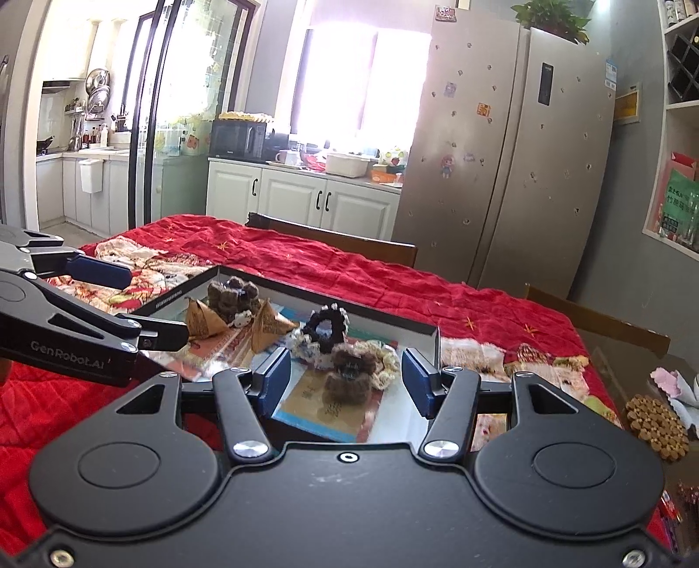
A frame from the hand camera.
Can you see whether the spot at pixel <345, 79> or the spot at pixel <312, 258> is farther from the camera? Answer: The spot at pixel <345, 79>.
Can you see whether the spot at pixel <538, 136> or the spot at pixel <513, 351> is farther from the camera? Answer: The spot at pixel <538, 136>.
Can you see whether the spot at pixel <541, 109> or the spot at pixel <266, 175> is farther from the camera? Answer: The spot at pixel <266, 175>.
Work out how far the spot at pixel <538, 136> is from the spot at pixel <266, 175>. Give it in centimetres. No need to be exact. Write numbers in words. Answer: One hundred fifty-five centimetres.
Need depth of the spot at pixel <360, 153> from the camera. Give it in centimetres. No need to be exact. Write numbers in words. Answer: Two hundred two centimetres.
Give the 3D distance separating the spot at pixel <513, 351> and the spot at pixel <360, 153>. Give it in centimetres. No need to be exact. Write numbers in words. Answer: One hundred eighty-four centimetres.
